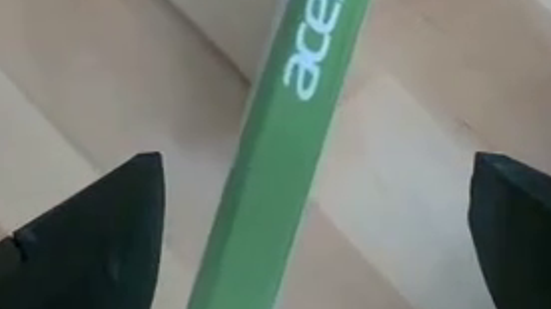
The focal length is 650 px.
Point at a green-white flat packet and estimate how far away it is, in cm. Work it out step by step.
Pixel: (322, 42)
Edges: (282, 12), (356, 36)
Size in the image = √((356 − 282)² + (36 − 12)²) = 78 px
Physical size ≈ 1.3 cm
Distance = focal length × physical size ÷ size in the image = 650 × 1.3 ÷ 78 = 10.8 cm
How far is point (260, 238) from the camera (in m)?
0.110
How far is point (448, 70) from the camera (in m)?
0.188
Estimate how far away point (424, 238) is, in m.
0.194
